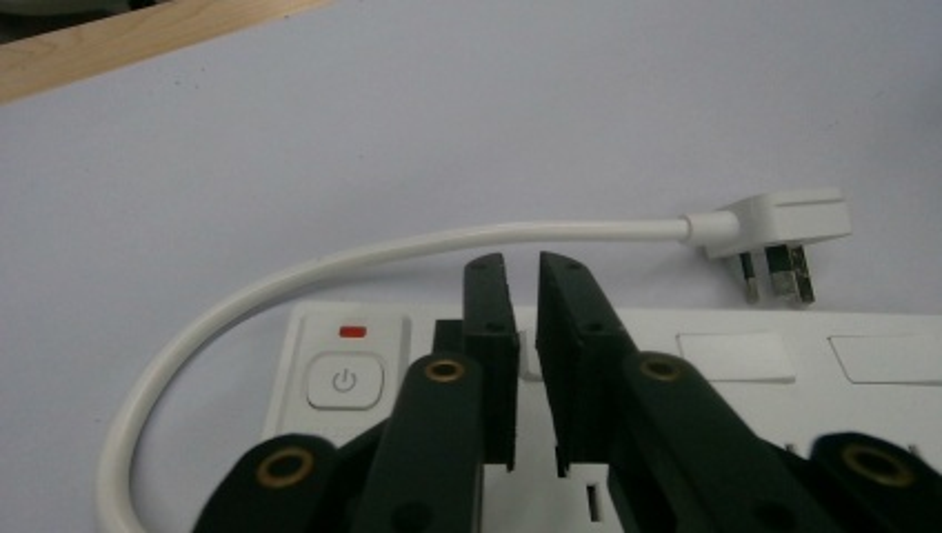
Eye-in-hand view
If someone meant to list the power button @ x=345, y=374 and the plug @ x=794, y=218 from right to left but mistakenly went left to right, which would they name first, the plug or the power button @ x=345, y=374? the power button
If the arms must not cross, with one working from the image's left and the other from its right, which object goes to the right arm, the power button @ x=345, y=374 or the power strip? the power strip
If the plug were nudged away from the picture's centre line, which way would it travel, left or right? right
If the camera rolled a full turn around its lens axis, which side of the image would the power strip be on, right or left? right
